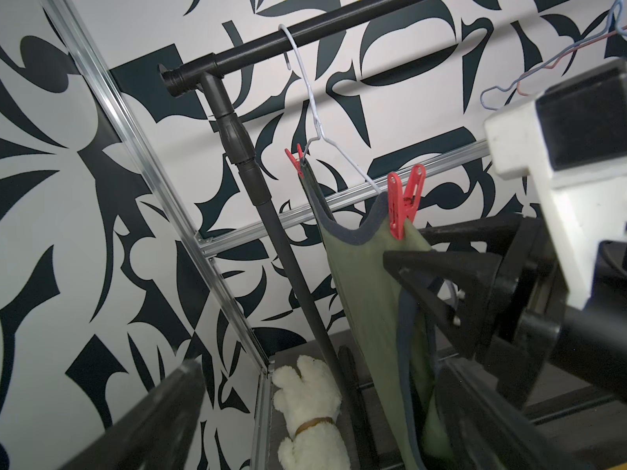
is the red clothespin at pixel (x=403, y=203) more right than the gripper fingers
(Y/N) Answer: Y
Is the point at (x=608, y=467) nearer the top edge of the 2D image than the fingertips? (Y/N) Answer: N
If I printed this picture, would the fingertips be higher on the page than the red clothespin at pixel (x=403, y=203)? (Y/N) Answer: N
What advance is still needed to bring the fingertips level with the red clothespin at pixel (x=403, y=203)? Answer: 120 millimetres
